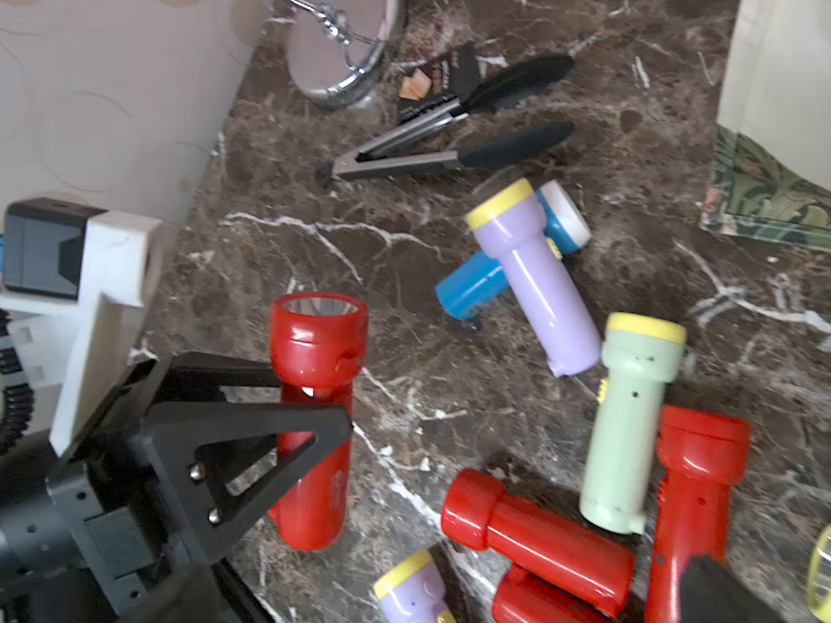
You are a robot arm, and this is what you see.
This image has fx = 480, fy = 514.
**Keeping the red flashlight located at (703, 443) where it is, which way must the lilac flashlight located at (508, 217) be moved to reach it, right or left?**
right

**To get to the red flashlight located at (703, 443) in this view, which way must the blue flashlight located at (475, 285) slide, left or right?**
right

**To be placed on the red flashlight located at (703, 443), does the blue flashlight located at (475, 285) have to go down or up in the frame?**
down

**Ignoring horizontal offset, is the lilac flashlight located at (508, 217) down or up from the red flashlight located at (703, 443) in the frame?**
up

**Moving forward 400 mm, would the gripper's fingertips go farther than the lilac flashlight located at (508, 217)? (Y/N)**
Y

